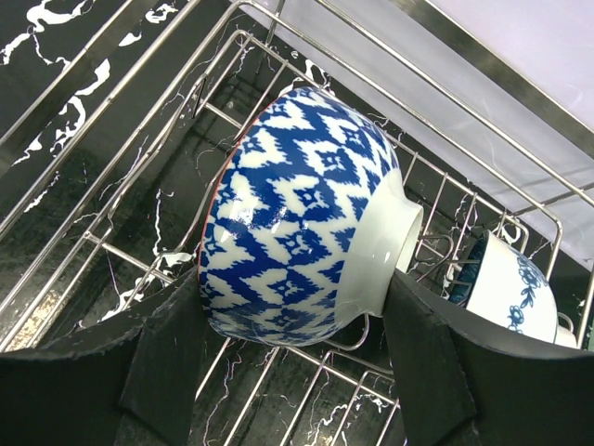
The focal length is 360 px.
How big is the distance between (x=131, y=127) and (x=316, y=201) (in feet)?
0.631

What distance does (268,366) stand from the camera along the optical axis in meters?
0.248

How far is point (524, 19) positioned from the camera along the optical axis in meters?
0.197

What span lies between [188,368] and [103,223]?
0.157 metres

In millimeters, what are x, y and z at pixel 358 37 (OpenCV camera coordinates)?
(41, -135, 258)

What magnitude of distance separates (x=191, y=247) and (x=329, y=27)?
0.608 ft

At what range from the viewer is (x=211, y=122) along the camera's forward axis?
0.265m

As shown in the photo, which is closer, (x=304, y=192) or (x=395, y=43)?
(x=304, y=192)

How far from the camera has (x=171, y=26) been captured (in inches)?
7.52

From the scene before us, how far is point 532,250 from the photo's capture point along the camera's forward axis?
1.083 feet

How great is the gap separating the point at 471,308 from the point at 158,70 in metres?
0.253

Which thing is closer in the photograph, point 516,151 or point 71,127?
point 71,127

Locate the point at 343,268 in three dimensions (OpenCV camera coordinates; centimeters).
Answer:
(1.4, 1.3, 11.8)

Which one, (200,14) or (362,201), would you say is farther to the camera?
(200,14)

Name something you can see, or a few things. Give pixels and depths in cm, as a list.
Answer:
- dish rack (161,100): 20.9 cm
- blue-and-white bowl (306,214): 11.1 cm

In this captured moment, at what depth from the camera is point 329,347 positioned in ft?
0.860

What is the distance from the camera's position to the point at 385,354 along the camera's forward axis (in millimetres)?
273

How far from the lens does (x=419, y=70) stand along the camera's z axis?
0.760 feet
